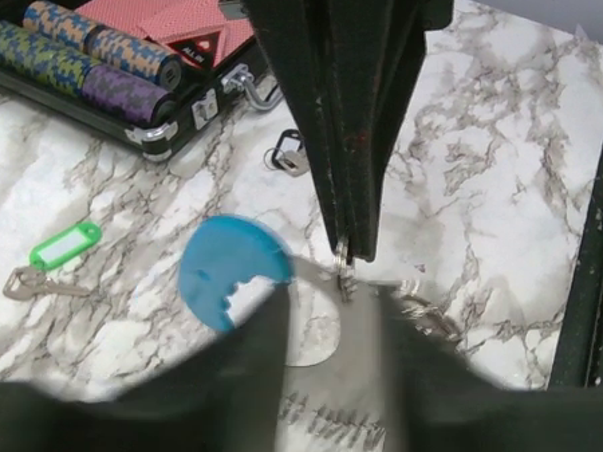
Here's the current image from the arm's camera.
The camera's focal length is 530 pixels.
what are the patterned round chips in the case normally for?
They're used to place and track bets in games like poker.

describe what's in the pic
A black gripper points down over a marble-patterned surface with an open case of poker chips, some keys and a blue rounded object around it.

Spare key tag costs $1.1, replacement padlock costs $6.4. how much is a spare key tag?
A spare key tag is $1.1.

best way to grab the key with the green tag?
Pinch it by the flat plastic tag and lift, letting the key hang.

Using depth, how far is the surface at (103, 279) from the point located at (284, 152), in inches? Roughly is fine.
about 7 inches

